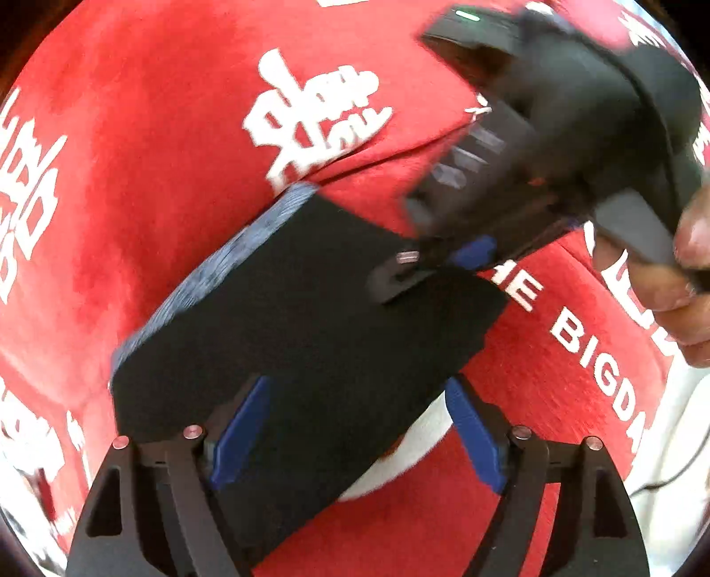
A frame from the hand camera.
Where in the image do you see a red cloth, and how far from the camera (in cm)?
<155, 156>, 17.6 cm

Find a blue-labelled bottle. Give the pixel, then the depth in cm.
I can't answer that: there isn't a blue-labelled bottle in the photo.

